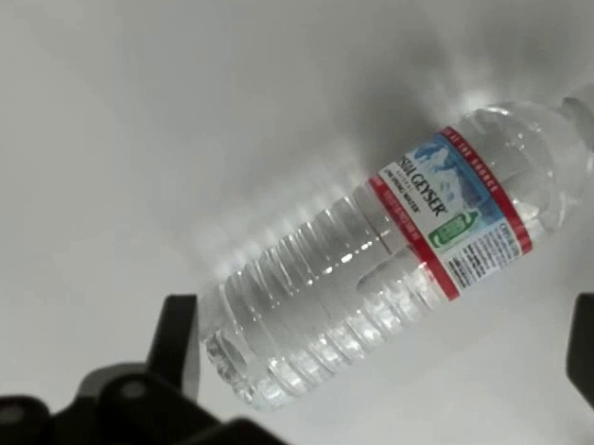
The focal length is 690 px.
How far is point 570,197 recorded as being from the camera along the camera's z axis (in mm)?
296

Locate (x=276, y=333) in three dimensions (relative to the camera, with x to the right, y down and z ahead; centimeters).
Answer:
(-0.9, 4.8, 29.9)

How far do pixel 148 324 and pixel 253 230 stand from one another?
75mm

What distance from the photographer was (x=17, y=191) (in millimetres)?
329

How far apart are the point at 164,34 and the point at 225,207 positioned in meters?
0.09

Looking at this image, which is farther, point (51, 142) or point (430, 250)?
point (51, 142)

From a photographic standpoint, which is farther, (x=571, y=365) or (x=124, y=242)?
(x=124, y=242)

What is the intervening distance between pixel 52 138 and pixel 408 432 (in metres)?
0.24

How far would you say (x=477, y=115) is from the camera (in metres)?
0.30

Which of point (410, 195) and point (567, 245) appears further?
point (567, 245)

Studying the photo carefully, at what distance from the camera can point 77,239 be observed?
338 millimetres

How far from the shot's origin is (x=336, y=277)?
29.2cm

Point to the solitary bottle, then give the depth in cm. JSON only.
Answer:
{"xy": [403, 248], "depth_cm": 28.5}

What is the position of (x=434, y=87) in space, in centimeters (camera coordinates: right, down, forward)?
(6.3, -6.3, 32.8)

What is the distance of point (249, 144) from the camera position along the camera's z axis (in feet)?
1.08

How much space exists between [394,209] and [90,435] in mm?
196

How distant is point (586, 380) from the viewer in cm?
15.6

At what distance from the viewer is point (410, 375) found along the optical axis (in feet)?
1.22
